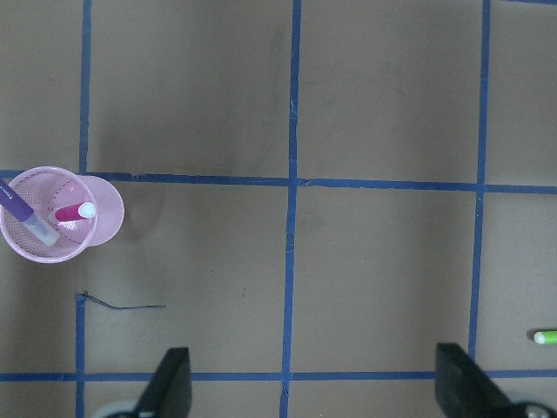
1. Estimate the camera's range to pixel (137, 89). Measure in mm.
473
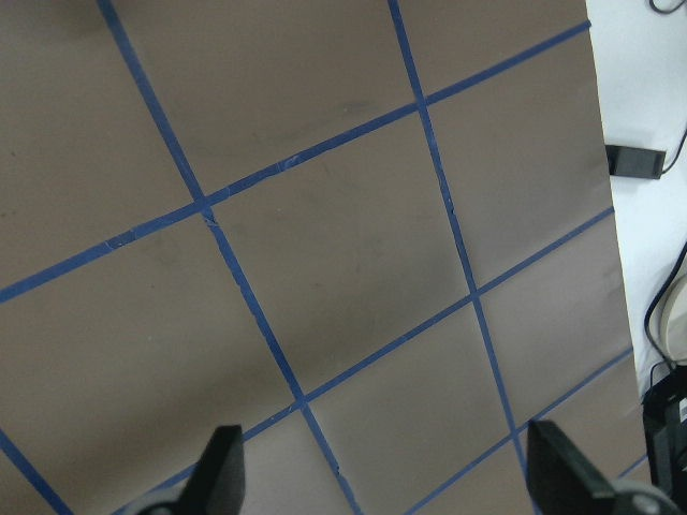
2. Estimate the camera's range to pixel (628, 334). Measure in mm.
741
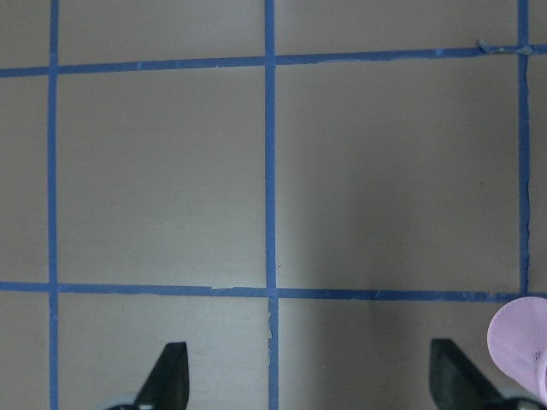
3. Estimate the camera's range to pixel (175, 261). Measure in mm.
420
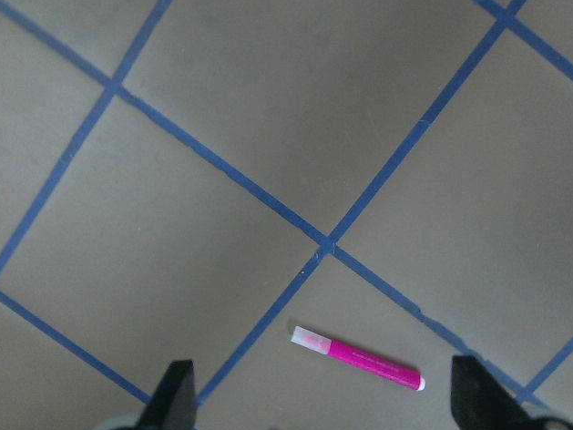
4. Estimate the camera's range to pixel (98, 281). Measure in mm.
408
